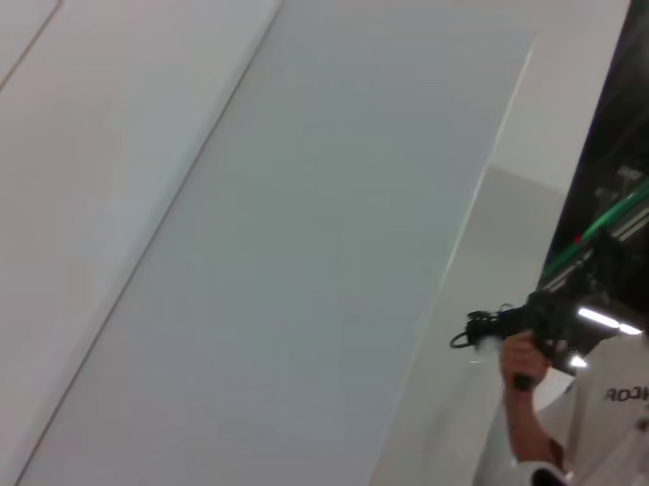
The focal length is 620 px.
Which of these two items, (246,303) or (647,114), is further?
(647,114)

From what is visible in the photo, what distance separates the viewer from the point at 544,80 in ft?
6.38

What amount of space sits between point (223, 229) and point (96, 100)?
28.2 centimetres

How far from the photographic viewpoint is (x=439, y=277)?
33.13 inches

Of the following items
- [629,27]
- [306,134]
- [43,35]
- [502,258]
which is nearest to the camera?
[43,35]

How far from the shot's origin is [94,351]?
2.579 ft

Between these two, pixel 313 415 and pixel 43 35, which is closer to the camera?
pixel 43 35

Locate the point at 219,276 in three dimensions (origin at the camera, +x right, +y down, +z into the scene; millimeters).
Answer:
(-131, 41, 822)

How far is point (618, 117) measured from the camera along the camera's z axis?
3721mm

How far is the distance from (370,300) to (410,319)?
58 millimetres

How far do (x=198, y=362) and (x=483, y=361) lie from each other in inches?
44.52

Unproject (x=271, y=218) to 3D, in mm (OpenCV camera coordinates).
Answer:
(-64, -39, 849)

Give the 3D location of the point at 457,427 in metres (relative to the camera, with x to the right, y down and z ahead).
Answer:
(0.379, 0.494, 1.685)

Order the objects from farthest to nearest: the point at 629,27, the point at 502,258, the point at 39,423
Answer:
the point at 629,27 > the point at 502,258 > the point at 39,423

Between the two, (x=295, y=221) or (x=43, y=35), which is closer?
(x=43, y=35)

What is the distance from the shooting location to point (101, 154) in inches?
25.33

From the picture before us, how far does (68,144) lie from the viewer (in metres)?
0.58

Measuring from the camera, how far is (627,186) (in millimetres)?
3994

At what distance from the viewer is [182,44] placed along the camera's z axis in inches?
28.13

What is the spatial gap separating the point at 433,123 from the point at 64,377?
23.87 inches

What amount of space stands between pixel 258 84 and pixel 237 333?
0.37 metres

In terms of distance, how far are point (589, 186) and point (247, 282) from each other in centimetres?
399.0

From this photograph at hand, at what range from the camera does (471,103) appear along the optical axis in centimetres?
92.5
